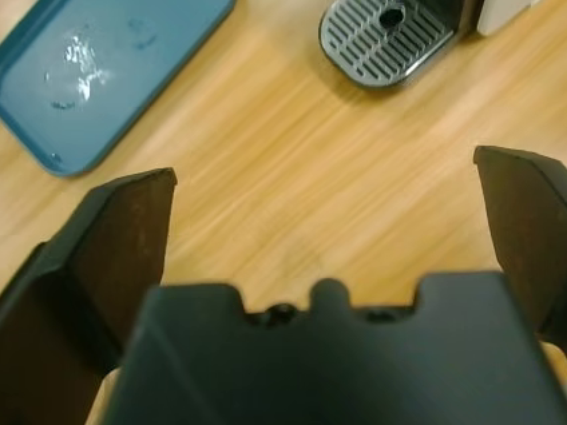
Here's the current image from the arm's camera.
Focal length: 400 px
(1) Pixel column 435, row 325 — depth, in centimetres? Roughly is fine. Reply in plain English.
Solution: The range from the camera to pixel column 435, row 325 is 5 cm.
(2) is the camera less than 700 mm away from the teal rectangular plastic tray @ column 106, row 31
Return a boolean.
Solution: true
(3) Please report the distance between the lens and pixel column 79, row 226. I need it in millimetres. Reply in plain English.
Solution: The z-distance from the camera to pixel column 79, row 226 is 86 mm.
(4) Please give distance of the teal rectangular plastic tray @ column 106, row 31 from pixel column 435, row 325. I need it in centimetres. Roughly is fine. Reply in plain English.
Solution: The teal rectangular plastic tray @ column 106, row 31 and pixel column 435, row 325 are 42 cm apart.
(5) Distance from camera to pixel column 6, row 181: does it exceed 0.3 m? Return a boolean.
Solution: true
